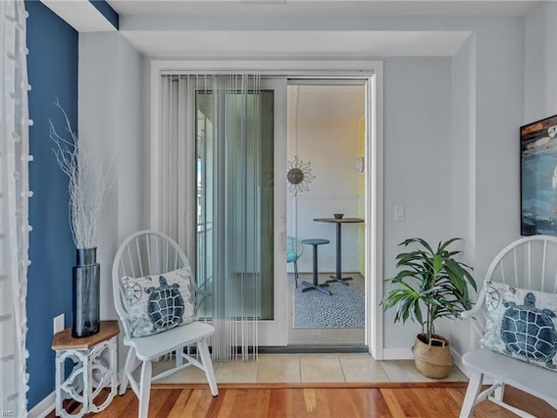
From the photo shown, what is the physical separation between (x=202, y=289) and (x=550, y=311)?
7.30ft

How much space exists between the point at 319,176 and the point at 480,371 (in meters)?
3.92

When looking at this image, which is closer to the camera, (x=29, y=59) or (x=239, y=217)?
(x=29, y=59)

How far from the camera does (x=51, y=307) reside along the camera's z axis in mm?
1896

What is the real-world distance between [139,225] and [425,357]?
235cm

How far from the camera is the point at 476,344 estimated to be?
79.9 inches

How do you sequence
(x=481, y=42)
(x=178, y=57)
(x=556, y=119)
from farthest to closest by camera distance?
(x=178, y=57)
(x=481, y=42)
(x=556, y=119)

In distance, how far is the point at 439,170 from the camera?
7.83 feet

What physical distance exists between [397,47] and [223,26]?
1297 millimetres

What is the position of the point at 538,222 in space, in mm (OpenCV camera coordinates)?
(1656, 85, 1853)

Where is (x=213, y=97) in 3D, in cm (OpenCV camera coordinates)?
(-52, -89, 245)

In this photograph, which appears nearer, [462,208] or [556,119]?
[556,119]

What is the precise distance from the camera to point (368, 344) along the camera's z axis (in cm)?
254

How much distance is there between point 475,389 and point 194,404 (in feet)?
5.37

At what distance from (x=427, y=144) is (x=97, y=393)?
9.48 ft

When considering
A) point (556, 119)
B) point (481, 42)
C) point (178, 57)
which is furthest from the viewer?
point (178, 57)

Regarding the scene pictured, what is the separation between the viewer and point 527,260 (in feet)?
6.49

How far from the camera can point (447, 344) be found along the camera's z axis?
2146mm

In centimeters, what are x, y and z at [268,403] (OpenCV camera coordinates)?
(-6, 123, 191)

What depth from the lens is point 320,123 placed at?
505 centimetres

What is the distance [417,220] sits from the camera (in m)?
2.40

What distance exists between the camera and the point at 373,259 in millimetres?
2430

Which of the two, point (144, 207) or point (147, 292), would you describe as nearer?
point (147, 292)
